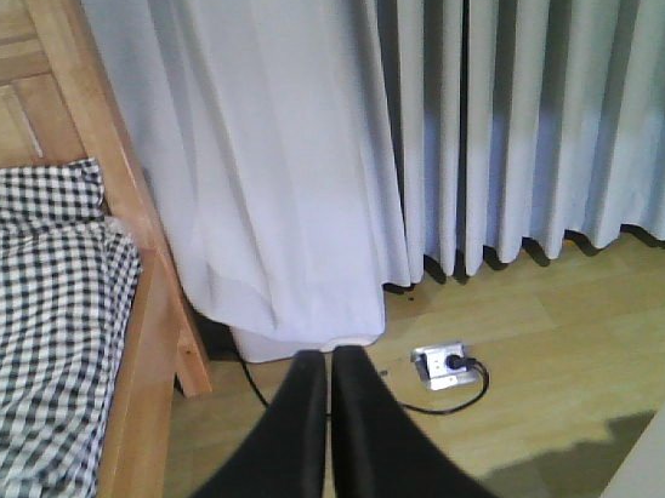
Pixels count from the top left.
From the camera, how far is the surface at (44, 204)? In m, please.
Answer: 0.979 m
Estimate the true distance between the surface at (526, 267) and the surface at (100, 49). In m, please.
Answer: 1.133 m
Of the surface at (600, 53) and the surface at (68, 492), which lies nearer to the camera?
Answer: the surface at (68, 492)
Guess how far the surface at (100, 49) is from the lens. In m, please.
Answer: 1.020 m
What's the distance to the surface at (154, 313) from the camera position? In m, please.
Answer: 1.027 m
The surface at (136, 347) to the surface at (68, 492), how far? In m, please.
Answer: 0.326 m
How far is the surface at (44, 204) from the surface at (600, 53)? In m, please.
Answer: 1.143 m
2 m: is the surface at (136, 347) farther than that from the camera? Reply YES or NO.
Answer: NO
